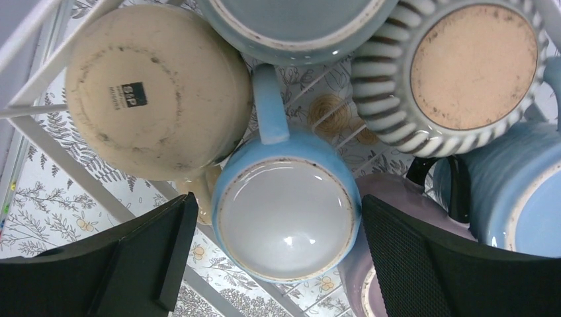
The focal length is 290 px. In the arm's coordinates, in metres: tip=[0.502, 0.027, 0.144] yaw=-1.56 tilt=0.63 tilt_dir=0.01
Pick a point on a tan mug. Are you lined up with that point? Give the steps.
Tan mug: at (158, 85)
Spot straight below the gripper: (277, 197)
Gap right in the picture ≈ -0.054 m
Gap up in the picture ≈ 0.057 m
Picture right, in the arm's axes = (cos(yaw), sin(yaw)) = (cos(-1.56), sin(-1.56)) = (0.011, -1.000)
Picture up, in the arm's axes = (-sin(yaw), cos(yaw)) = (1.000, 0.011)
Move = gap right × picture right + gap up × picture up = -0.054 × (0.011, -1.000) + 0.057 × (1.000, 0.011) = (0.056, 0.055) m
Target = tip + move = (0.502, 0.027) + (0.056, 0.055) = (0.558, 0.082) m
Distance to move = √(0.056² + 0.055²) = 0.078 m
Lined up (within 0.02 m)? 0.078 ≥ 0.02, so no
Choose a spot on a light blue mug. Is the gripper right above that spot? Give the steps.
Light blue mug: at (515, 165)
Spot straight below the gripper: (277, 197)
Gap right in the picture ≈ 0.126 m
Gap up in the picture ≈ 0.017 m
Picture right, in the arm's axes = (cos(yaw), sin(yaw)) = (cos(-1.56), sin(-1.56)) = (0.011, -1.000)
Picture up, in the arm's axes = (-sin(yaw), cos(yaw)) = (1.000, 0.011)
Move = gap right × picture right + gap up × picture up = 0.126 × (0.011, -1.000) + 0.017 × (1.000, 0.011) = (0.018, -0.126) m
Target = tip + move = (0.502, 0.027) + (0.018, -0.126) = (0.520, -0.099) m
Distance to move = √(0.018² + (-0.126)²) = 0.127 m
Lined up (within 0.02 m)? 0.127 ≥ 0.02, so no
